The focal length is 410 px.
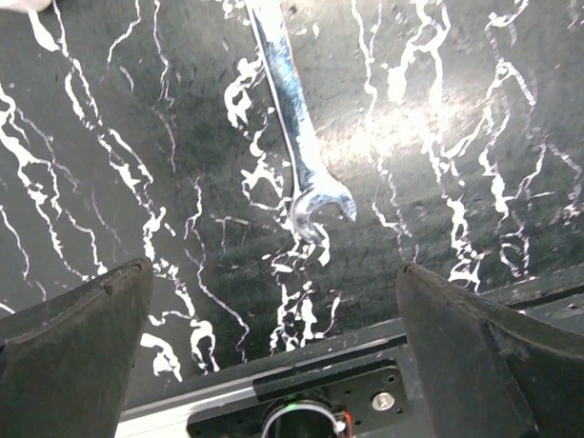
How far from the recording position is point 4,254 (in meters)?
0.295

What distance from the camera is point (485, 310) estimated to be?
9.7 cm

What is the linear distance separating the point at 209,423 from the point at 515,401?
1.155 ft

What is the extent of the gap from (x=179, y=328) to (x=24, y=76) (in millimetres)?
210

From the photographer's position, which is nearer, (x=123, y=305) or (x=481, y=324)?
(x=481, y=324)

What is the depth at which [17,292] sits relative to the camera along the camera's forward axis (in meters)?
0.307

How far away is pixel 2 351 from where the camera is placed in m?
0.069

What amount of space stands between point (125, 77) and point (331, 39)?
13.2 centimetres

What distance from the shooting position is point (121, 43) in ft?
0.818

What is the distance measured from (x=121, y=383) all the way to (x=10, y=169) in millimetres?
222

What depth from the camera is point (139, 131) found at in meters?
0.270

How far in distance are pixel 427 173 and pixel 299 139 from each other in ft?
0.315

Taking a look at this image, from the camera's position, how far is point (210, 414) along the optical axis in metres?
0.366

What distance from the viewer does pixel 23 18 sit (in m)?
0.239

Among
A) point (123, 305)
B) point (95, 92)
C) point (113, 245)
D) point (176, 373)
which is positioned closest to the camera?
point (123, 305)

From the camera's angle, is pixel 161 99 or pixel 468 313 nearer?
pixel 468 313

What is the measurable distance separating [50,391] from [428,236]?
0.925ft

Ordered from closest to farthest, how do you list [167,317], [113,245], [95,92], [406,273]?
[406,273] < [95,92] < [113,245] < [167,317]

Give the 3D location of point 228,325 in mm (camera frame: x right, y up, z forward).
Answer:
(-52, -86, 333)

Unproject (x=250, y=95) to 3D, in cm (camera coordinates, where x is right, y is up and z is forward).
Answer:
(-2.7, 8.0, 26.8)

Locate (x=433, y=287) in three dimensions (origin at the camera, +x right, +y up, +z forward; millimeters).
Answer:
(40, -19, 118)

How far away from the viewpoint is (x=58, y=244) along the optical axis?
0.295 meters

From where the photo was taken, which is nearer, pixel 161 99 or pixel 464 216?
pixel 161 99
